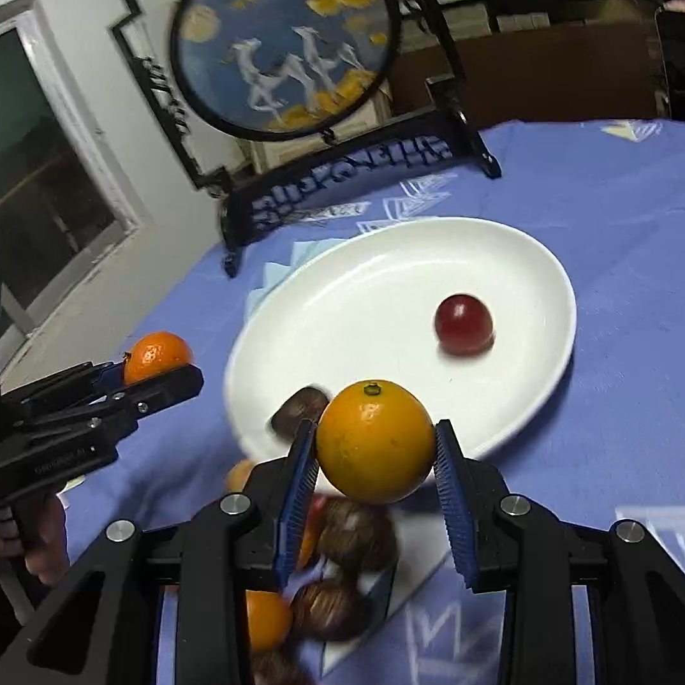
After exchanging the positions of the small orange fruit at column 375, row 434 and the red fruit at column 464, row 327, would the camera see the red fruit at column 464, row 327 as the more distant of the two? no
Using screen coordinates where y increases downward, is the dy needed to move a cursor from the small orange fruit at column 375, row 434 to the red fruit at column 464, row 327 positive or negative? negative
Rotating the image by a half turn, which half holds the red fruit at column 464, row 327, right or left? left
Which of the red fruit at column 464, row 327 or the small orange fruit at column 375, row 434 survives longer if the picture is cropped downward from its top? the small orange fruit
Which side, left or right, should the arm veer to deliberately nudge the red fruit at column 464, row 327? right
